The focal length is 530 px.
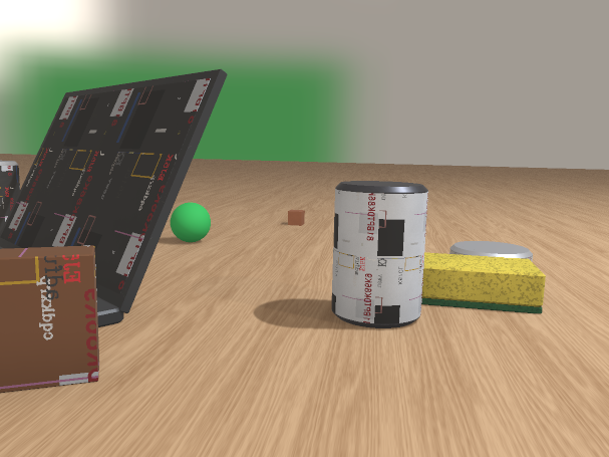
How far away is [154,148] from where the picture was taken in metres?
0.467

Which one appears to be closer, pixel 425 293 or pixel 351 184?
pixel 351 184

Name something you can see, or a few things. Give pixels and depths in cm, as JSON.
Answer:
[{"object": "sponge", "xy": [483, 282], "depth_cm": 46.2}, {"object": "ball", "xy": [190, 222], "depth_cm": 72.5}, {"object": "can", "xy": [378, 252], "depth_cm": 39.8}]

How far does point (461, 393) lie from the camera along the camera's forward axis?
0.304 metres

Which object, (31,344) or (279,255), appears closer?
(31,344)

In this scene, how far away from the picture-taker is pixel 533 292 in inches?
17.87

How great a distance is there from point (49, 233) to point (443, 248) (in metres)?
0.506

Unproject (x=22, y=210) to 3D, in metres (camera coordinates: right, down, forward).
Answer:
(-0.335, -0.021, 0.628)

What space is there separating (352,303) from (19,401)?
23.2 centimetres

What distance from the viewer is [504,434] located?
260mm

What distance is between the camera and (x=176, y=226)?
72.9cm

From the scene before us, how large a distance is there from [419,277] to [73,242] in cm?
32.3

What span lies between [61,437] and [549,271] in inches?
21.63

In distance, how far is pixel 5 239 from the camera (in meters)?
0.630

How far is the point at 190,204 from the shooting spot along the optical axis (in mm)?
739

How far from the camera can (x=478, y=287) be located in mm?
463

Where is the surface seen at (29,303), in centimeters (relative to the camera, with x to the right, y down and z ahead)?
(-15.0, 4.1, 28.9)
